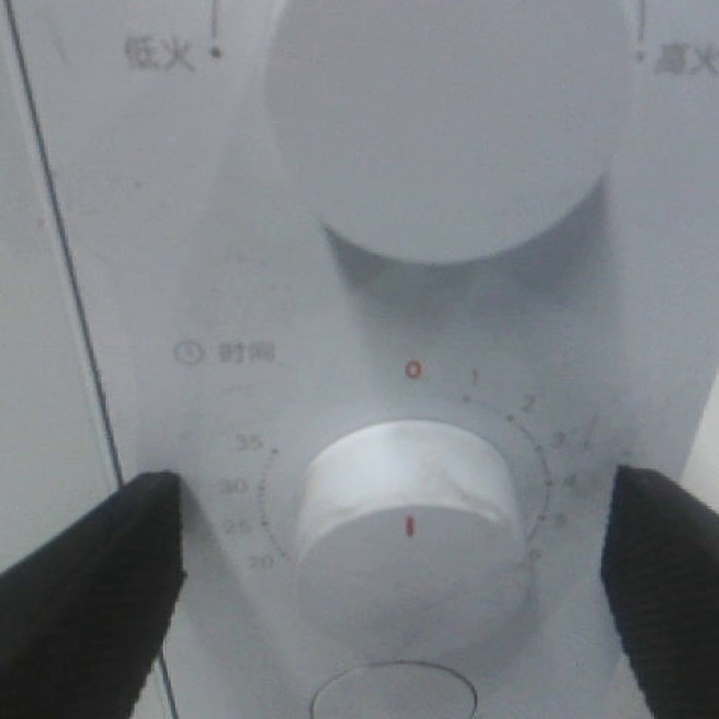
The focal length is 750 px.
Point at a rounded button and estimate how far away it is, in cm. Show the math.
Position in the image: (393, 695)
Opposite edges: (320, 689), (475, 689)
Span in the image = 475 − 320 = 155 px
True span ≈ 3.2 cm
Depth = focal length × true span ÷ span in the image = 750 × 3.2 ÷ 155 = 15.5 cm
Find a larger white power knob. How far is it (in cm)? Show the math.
Position in the image: (447, 117)
Opposite edges: (274, 129), (615, 129)
Span in the image = 615 − 274 = 341 px
True span ≈ 3.4 cm
Depth = focal length × true span ÷ span in the image = 750 × 3.4 ÷ 341 = 7.5 cm
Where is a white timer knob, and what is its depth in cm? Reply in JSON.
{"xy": [414, 517], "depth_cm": 10.7}
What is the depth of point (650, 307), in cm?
10.9
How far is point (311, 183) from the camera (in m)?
0.078
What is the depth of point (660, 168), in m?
0.097
